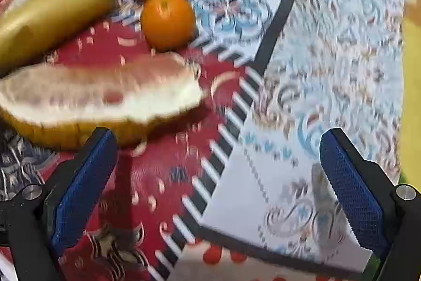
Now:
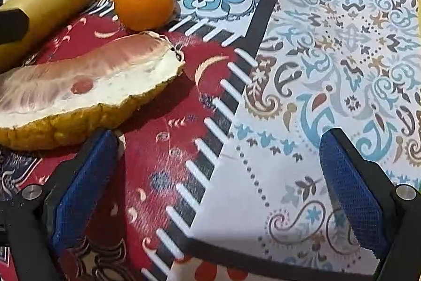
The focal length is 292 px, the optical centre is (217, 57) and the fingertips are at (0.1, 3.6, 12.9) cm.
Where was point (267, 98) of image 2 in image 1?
[270, 113]
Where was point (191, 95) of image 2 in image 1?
[206, 104]
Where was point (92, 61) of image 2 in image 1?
[121, 75]
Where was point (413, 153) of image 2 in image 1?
[389, 170]
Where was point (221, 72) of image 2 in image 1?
[233, 87]
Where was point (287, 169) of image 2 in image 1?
[285, 172]
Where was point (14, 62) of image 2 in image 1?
[36, 57]
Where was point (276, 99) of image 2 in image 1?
[278, 114]
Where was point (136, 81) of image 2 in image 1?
[162, 102]
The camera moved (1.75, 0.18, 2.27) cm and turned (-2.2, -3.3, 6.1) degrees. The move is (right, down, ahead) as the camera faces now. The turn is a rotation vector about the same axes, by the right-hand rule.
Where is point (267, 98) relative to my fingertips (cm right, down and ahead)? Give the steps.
In image 1: (270, 113)
Lens distortion: small
With the camera's turn undone = (270, 113) rotated by (2.2, 3.3, -6.1) degrees = (292, 95)
Parallax in x = 292 - 267 = 25 px
Pixels from centre = 292 - 217 = 75 px
Depth = (focal length * move right - pixels from centre * move ahead) / parallax = (292 * 1.75 - 75 * 2.27) / 25 = (511 - 170.25) / 25 = 340.75 / 25 = 13.6 cm
Right of the camera = (x - centre x) * depth / focal length = (267 - 217) * 13.6 / 292 = 2.3 cm
Down from the camera = (y - centre y) * depth / focal length = (98 - 57) * 13.6 / 292 = 1.9 cm
From the fingertips = (right, down, depth) - fingertips = (2.3, 1.9, 13.6) - (0.1, 3.6, 12.9) = (2.2, -1.7, 0.7) cm
Between the fingers? maybe
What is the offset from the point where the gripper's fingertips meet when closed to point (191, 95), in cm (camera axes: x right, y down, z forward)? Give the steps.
In image 1: (206, 104)
Lens distortion: small
With the camera's turn undone = (206, 104) rotated by (2.2, 3.3, -6.1) degrees = (227, 93)
Parallax in x = 227 - 191 = 36 px
Pixels from centre = 227 - 217 = 10 px
Depth = (focal length * move right - pixels from centre * move ahead) / parallax = (292 * 1.75 - 10 * 2.27) / 36 = (511 - 22.7) / 36 = 488.3 / 36 = 13.6 cm
Right of the camera = (x - centre x) * depth / focal length = (191 - 217) * 13.6 / 292 = -1.2 cm
Down from the camera = (y - centre y) * depth / focal length = (95 - 57) * 13.6 / 292 = 1.8 cm
From the fingertips = (right, down, depth) - fingertips = (-1.2, 1.8, 13.6) - (0.1, 3.6, 12.9) = (-1.3, -1.8, 0.7) cm
Between the fingers? maybe
